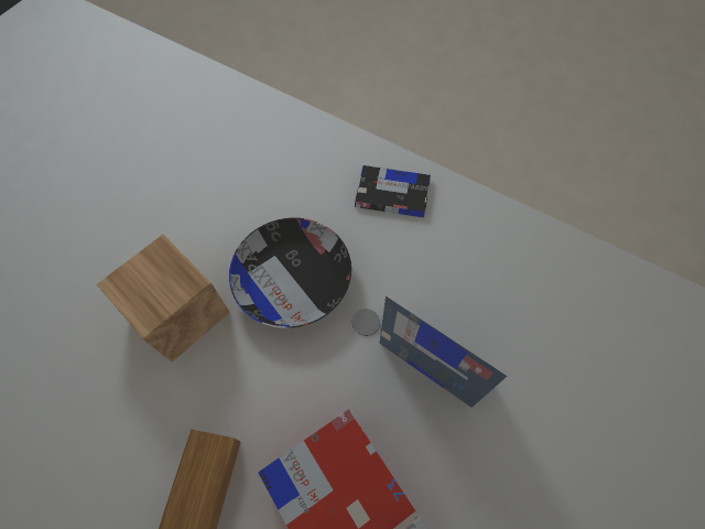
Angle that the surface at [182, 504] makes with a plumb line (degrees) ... 90
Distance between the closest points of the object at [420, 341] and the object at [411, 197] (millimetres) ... 98
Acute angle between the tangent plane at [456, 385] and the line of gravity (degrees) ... 0
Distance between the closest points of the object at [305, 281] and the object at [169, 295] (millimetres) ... 9
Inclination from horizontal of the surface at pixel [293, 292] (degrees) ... 0
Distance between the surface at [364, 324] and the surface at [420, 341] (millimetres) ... 78
